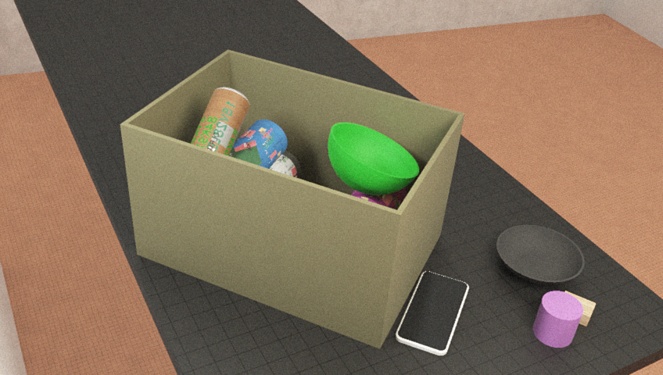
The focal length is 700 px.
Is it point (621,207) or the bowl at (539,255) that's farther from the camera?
Point (621,207)
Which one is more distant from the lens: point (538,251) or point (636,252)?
Point (636,252)
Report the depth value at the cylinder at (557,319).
90.2 centimetres
